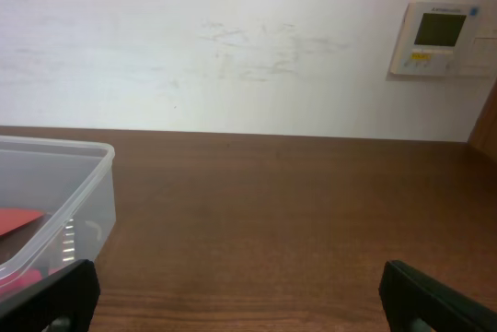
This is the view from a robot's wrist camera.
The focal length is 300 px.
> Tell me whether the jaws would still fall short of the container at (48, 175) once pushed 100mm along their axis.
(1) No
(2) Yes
2
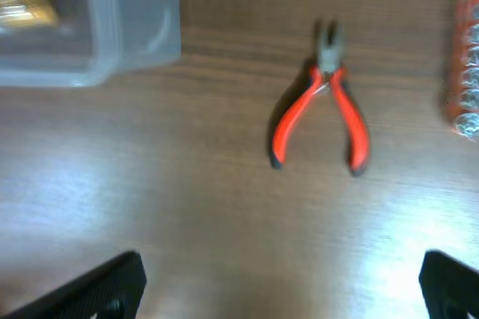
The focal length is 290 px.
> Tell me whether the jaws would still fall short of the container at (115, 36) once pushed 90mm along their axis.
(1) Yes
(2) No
2
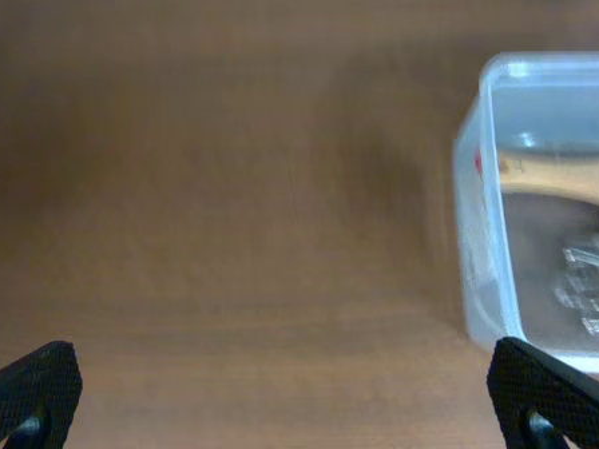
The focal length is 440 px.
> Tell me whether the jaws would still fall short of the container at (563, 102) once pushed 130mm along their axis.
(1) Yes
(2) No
1
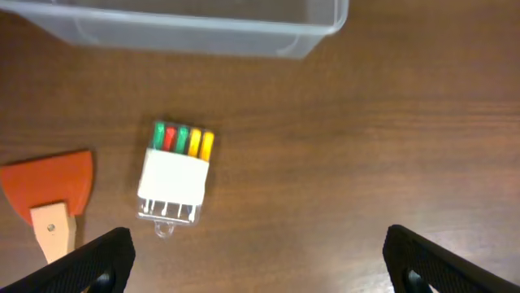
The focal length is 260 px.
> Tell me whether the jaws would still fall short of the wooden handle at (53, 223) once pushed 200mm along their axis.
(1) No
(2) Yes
1
